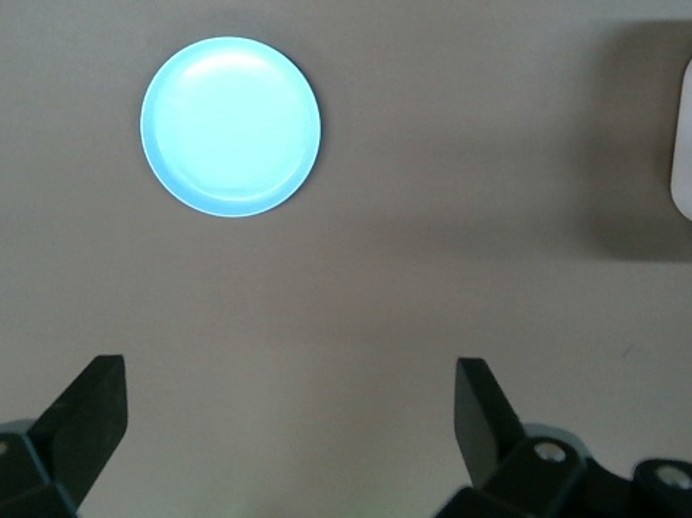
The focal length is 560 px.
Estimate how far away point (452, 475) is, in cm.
66.5
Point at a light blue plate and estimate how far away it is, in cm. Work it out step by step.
Pixel: (228, 110)
Endpoints: (140, 126), (319, 126)
Size in the image = 319 - 140 = 179 px
Physical size ~ 18.6 cm
Depth = focal length * physical size / size in the image = 560 * 18.6 / 179 = 58.2 cm
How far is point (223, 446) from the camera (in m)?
0.66
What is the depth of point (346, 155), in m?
0.60
